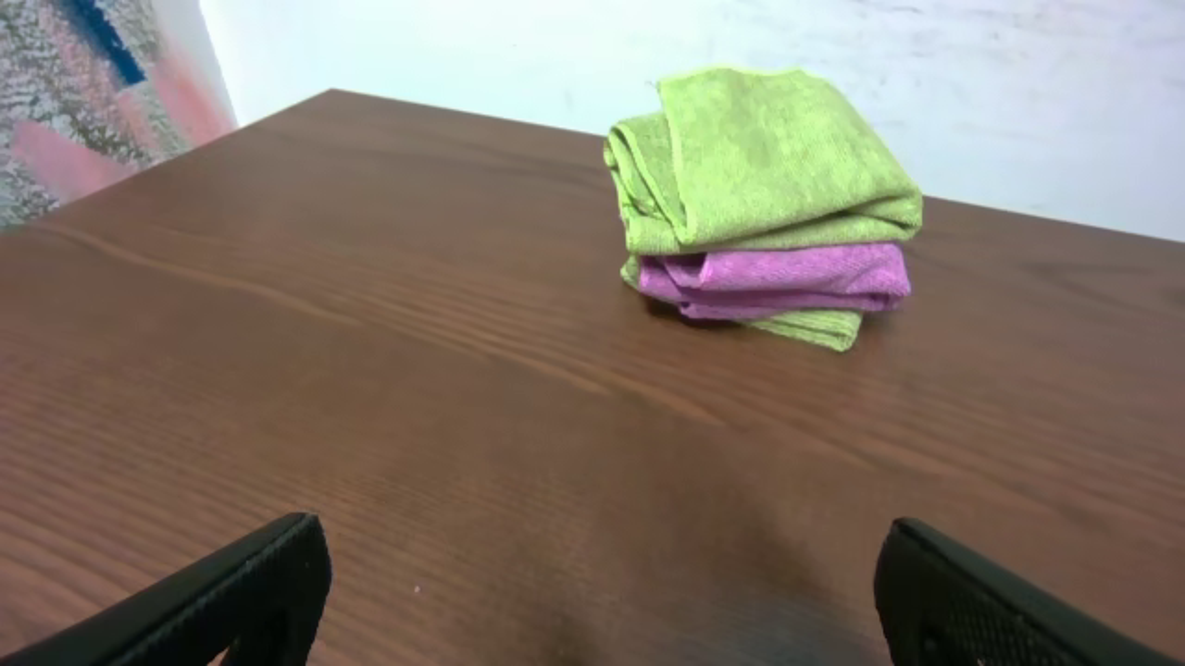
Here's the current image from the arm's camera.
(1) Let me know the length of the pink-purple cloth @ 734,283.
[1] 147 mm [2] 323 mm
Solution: [1]
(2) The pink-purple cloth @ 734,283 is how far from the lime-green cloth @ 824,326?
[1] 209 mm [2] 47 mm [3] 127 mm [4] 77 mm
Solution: [4]
